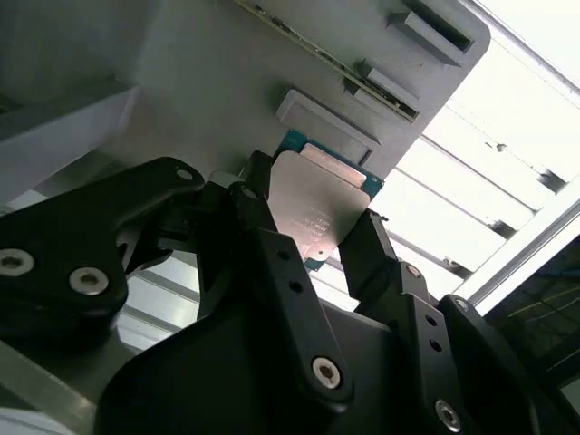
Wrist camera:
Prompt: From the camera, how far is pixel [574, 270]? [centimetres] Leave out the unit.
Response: 119.1

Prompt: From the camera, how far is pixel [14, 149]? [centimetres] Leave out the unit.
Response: 10.8

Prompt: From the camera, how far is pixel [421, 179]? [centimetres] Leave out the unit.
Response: 21.8

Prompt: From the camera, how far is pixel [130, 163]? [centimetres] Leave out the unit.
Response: 20.7

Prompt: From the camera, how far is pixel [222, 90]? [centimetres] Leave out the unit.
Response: 18.7

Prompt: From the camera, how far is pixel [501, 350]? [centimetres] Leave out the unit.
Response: 9.6

